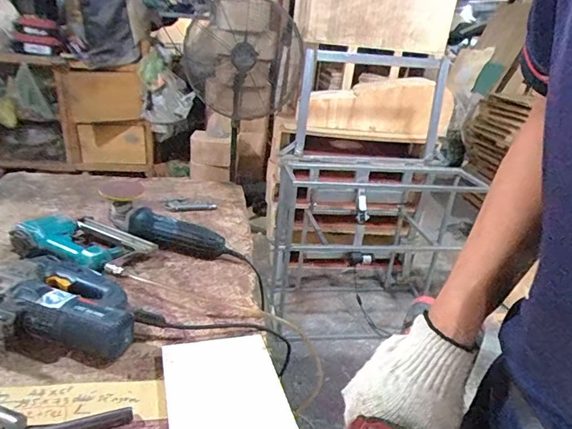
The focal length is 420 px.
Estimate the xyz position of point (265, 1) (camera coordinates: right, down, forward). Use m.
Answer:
(-0.099, -1.019, 2.005)

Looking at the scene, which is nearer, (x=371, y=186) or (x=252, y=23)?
(x=371, y=186)

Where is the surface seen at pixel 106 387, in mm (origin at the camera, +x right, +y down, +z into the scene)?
(-231, 222, 532)

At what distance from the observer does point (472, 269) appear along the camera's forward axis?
35.5cm

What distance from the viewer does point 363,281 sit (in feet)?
6.721

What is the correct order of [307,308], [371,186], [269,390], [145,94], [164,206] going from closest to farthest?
[269,390]
[164,206]
[371,186]
[307,308]
[145,94]

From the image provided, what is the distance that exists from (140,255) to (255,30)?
1.543 m

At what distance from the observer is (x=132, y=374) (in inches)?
21.91

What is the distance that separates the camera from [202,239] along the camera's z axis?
83.2 centimetres

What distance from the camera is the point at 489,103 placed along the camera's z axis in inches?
102.90

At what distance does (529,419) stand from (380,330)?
149.5 centimetres

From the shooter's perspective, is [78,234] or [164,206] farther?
[164,206]

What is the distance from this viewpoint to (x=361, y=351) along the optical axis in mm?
1642

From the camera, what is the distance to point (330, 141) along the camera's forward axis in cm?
190.0

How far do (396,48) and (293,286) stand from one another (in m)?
1.218

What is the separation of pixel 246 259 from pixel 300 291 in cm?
117.1

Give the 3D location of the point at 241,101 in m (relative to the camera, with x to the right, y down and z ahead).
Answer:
(-0.232, -0.590, 2.181)

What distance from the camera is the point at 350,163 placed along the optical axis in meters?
1.754

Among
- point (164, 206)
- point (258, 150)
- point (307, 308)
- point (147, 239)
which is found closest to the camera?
point (147, 239)

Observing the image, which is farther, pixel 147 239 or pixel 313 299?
pixel 313 299

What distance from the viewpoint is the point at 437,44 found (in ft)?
6.494

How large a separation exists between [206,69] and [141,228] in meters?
1.956

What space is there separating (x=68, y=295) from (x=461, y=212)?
243.0 centimetres
